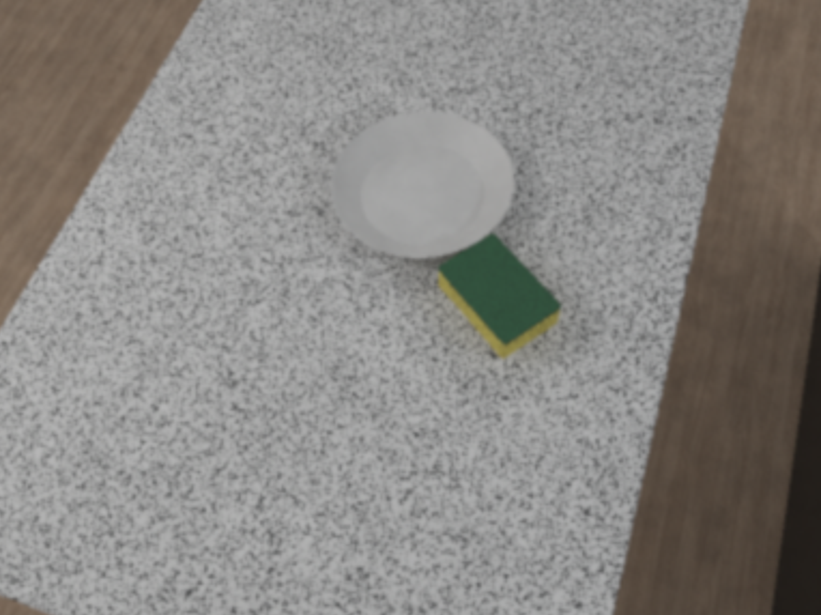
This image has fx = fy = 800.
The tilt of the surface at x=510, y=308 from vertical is 90°.
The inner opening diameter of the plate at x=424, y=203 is 20.3 cm.
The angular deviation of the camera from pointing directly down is 30°.
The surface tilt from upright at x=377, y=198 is 90°.
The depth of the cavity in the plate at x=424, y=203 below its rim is 2.2 cm.
